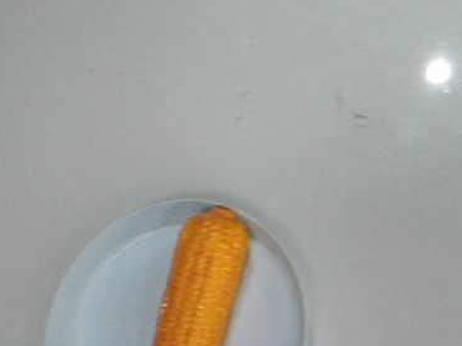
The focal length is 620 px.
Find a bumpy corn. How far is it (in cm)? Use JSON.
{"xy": [210, 251], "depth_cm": 39.5}
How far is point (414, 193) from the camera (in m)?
0.426
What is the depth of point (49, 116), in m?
0.490
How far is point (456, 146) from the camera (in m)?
0.429
